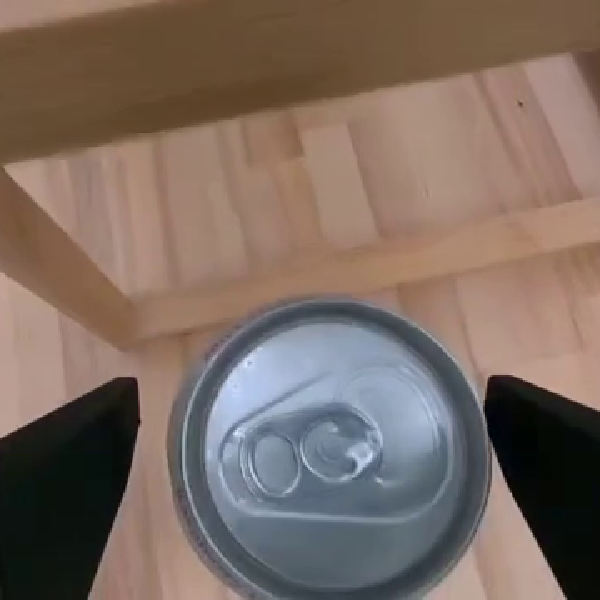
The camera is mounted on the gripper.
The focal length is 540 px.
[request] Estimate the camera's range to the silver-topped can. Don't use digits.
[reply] four inches
